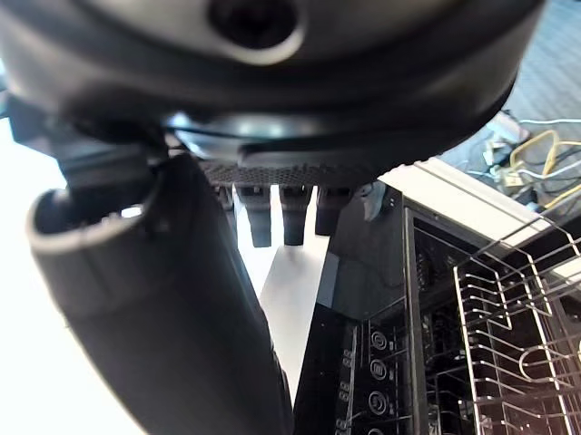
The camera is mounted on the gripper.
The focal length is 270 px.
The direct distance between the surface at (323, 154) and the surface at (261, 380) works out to 0.061 m.
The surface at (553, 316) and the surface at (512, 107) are 1.389 m apart.
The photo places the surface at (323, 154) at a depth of 0.061 m.
